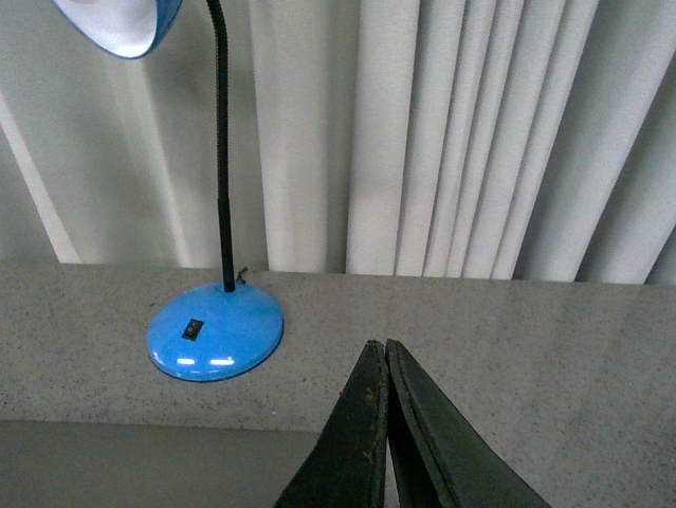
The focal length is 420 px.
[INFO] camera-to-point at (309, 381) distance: 39.0 cm.
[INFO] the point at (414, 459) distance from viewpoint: 7.4 cm.
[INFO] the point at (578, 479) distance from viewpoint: 31.4 cm.
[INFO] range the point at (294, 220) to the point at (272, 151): 8.5 cm.
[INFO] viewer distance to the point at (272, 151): 45.0 cm.
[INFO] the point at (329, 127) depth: 45.1 cm.
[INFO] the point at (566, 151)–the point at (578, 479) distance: 33.1 cm.
